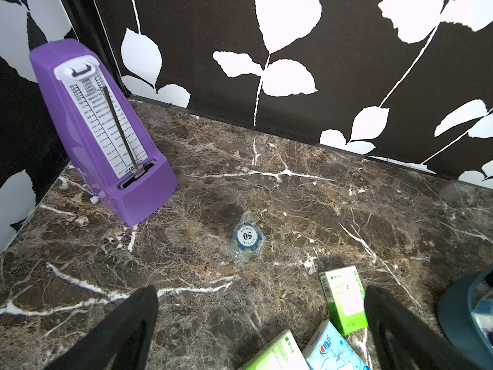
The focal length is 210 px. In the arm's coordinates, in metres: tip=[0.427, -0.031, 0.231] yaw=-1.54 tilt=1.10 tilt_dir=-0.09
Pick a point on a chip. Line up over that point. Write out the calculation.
Chip: pixel (246, 236)
Spot straight below the gripper: (225, 322)
Gap right in the picture ~ 0.014 m
Gap up in the picture ~ 0.090 m
Picture right, in the arm's axes = (cos(yaw), sin(yaw)) = (cos(-1.54), sin(-1.54)) = (0.031, -1.000)
Picture up, in the arm's axes = (-sin(yaw), cos(yaw)) = (1.000, 0.031)
Move = gap right * picture right + gap up * picture up = 0.014 * (0.031, -1.000) + 0.090 * (1.000, 0.031) = (0.090, -0.011) m
Target = tip + move = (0.427, -0.031) + (0.090, -0.011) = (0.517, -0.042) m
Distance to move = sqrt(0.090**2 + (-0.011)**2) = 0.091 m
Lined up to begin with (within 0.02 m)? 0.091 >= 0.02, so no
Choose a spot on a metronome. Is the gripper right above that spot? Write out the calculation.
Metronome: pixel (102, 128)
Spot straight below the gripper: (225, 322)
Gap right in the picture ~ -0.153 m
Gap up in the picture ~ 0.150 m
Picture right, in the arm's axes = (cos(yaw), sin(yaw)) = (cos(-1.54), sin(-1.54)) = (0.031, -1.000)
Picture up, in the arm's axes = (-sin(yaw), cos(yaw)) = (1.000, 0.031)
Move = gap right * picture right + gap up * picture up = -0.153 * (0.031, -1.000) + 0.150 * (1.000, 0.031) = (0.145, 0.158) m
Target = tip + move = (0.427, -0.031) + (0.145, 0.158) = (0.572, 0.127) m
Distance to move = sqrt(0.145**2 + 0.158**2) = 0.214 m
Lined up (within 0.02 m)? 0.214 >= 0.02, so no
